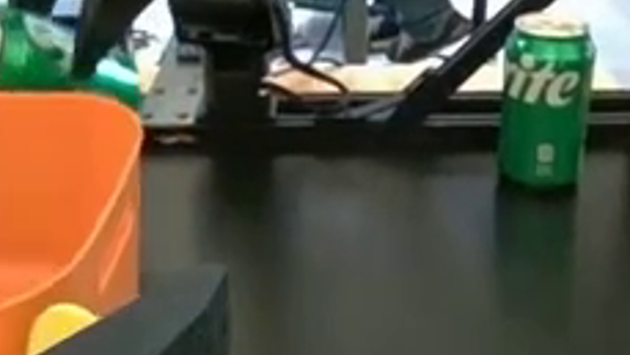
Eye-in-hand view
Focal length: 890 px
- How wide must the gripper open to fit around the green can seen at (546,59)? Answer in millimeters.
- 62 mm
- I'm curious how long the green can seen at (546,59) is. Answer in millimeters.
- 129 mm
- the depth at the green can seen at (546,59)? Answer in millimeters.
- 632 mm
